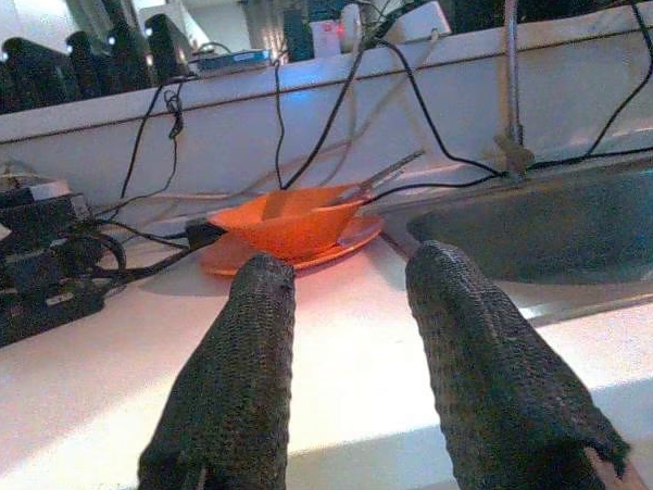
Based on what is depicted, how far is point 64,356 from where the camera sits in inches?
14.36

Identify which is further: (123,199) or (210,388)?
(123,199)

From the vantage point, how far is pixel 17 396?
31.3 cm

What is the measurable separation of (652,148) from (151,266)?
831 millimetres

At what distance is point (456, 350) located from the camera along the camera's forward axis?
0.241ft

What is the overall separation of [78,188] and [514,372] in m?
0.741

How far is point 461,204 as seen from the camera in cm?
64.5

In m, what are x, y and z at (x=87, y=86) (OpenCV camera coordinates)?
(-0.380, -0.252, 0.680)

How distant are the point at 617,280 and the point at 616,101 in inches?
12.00

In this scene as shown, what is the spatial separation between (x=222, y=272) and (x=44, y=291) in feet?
0.581

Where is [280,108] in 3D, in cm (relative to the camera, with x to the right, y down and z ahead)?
(-7.0, -20.8, 65.9)

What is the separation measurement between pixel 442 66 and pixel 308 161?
264 mm

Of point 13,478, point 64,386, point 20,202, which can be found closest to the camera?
point 13,478

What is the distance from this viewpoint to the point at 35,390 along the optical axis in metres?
0.316

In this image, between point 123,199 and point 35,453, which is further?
point 123,199

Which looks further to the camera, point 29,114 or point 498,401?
point 29,114

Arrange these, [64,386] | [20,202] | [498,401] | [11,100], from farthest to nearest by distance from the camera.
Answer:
[11,100] > [20,202] > [64,386] > [498,401]

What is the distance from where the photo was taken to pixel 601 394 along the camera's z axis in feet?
0.730

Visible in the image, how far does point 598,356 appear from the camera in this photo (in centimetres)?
24.7

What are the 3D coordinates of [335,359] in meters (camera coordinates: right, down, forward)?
(0.006, 0.076, 0.291)

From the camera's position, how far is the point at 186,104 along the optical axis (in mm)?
643

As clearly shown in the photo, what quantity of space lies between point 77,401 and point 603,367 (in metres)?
0.328

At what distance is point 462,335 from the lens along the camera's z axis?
7.1cm
